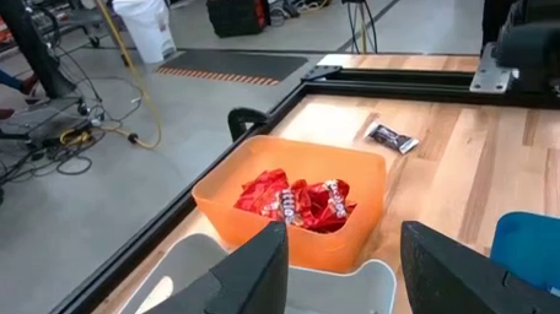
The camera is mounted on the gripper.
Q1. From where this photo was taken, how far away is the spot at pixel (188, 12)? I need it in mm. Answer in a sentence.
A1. The spot at pixel (188, 12) appears at a camera distance of 5526 millimetres.

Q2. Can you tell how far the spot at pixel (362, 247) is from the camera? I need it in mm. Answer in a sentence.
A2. The spot at pixel (362, 247) is at a depth of 399 millimetres.

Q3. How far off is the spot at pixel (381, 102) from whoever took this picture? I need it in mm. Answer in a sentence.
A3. The camera is separated from the spot at pixel (381, 102) by 652 millimetres.

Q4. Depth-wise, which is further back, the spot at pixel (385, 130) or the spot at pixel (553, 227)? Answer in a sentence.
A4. Of the spot at pixel (385, 130) and the spot at pixel (553, 227), the more remote from the camera is the spot at pixel (385, 130).

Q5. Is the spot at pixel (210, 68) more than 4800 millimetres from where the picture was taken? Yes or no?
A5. No

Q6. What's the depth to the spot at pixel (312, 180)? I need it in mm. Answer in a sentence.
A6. From the lens, the spot at pixel (312, 180) is about 476 millimetres away.

